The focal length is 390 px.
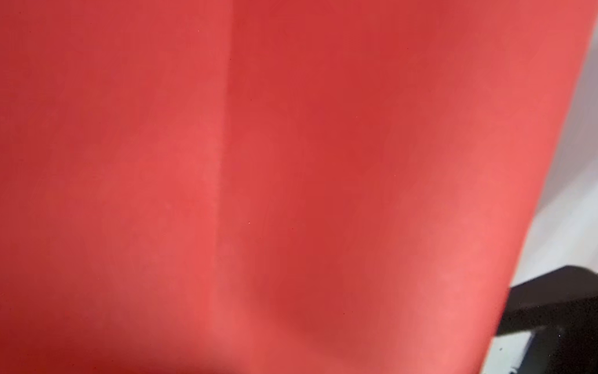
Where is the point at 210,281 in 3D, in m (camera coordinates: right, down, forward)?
(-0.019, 0.019, 0.079)

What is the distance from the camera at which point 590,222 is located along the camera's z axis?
314 mm

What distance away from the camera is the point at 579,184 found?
254 millimetres

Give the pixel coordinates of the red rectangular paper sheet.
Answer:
(37, 167)

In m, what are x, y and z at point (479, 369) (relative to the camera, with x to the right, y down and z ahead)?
(0.050, 0.049, 0.119)

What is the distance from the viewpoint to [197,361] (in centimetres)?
8.3

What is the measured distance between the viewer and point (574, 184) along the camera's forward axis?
0.246 metres

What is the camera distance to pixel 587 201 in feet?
0.926

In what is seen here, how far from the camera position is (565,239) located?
28.0cm

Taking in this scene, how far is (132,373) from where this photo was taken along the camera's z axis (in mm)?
72

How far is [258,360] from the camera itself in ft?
0.317
